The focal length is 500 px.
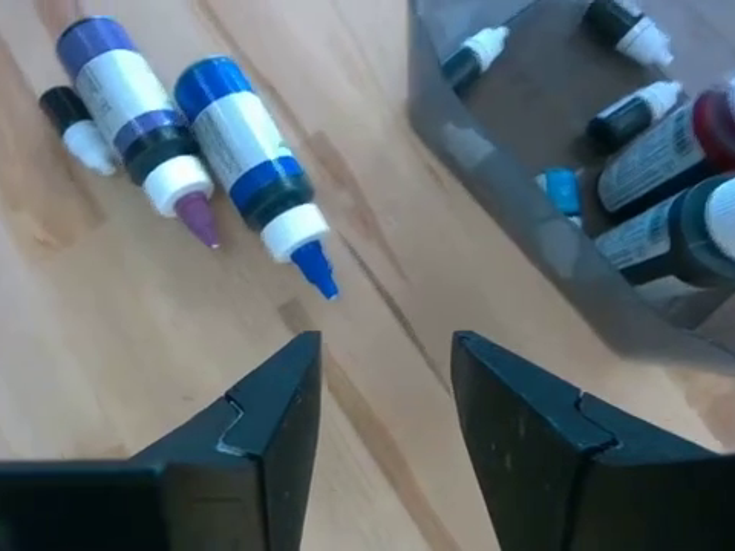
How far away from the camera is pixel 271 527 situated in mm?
62

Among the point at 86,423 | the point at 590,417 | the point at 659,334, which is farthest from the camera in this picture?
the point at 86,423

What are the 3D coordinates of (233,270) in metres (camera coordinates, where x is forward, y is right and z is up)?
(0.235, -0.064, 0.003)

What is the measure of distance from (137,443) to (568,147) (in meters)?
0.248

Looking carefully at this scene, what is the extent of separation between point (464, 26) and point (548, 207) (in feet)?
0.360

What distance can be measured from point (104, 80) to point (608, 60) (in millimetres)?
248

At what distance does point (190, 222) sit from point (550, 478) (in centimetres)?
18.7

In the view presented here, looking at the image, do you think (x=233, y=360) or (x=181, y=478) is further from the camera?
(x=233, y=360)

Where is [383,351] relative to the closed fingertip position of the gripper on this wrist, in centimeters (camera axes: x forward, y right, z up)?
(12.0, 0.1, -1.6)

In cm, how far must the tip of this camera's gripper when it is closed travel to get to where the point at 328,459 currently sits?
12.8

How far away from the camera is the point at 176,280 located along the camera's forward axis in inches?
9.16

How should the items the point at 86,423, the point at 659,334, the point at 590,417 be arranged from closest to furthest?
the point at 590,417 → the point at 659,334 → the point at 86,423

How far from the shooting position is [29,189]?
0.785 feet

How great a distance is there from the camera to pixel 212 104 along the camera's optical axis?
0.217 metres

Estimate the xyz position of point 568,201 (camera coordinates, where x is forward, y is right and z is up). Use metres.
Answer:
(0.224, 0.089, 0.033)

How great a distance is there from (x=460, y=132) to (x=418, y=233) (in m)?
0.052

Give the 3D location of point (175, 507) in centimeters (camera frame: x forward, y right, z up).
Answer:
(3.5, -1.4, -1.7)

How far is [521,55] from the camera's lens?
26.2cm

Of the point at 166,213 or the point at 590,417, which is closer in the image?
the point at 590,417

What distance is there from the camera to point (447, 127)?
8.64 inches

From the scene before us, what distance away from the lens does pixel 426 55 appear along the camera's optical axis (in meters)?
0.206

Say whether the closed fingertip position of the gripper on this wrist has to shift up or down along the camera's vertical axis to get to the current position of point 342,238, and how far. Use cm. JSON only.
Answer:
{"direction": "up", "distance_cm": 3.6}

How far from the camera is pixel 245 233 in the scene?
0.239 metres

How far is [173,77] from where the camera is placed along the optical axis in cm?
25.5

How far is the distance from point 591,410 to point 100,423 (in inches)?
8.48

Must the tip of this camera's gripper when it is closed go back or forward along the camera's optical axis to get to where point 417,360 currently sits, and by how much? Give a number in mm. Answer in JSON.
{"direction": "forward", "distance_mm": 120}

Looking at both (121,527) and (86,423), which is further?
(86,423)
